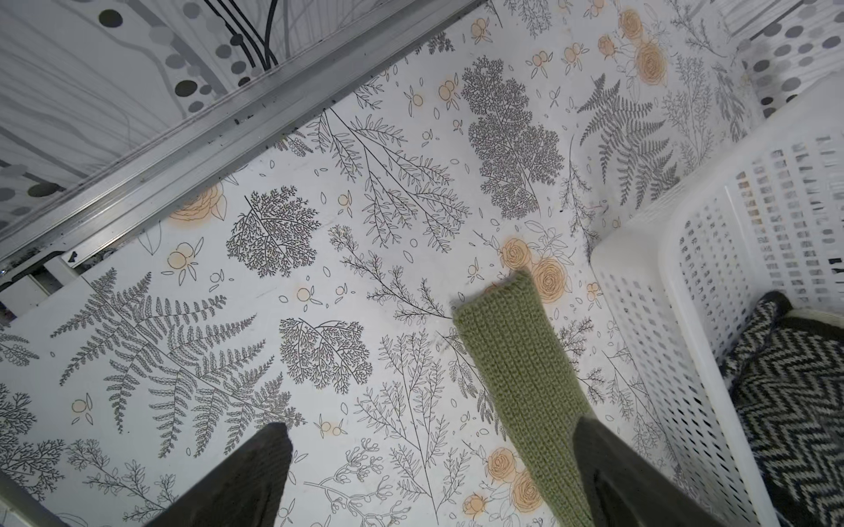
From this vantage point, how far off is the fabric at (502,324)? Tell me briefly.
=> Maybe 257 mm.
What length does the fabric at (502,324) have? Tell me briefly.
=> Looks like 213 mm.
